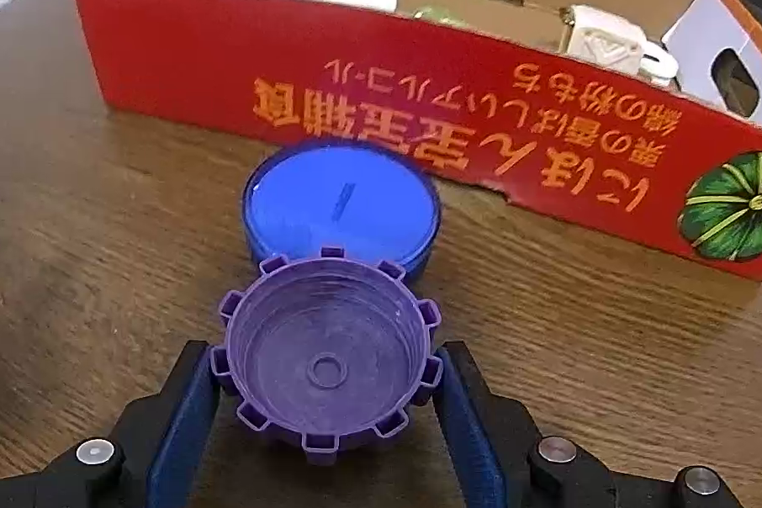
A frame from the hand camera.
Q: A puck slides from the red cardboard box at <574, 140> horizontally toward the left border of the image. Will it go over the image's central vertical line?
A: yes
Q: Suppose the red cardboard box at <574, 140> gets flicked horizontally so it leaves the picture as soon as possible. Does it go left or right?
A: right
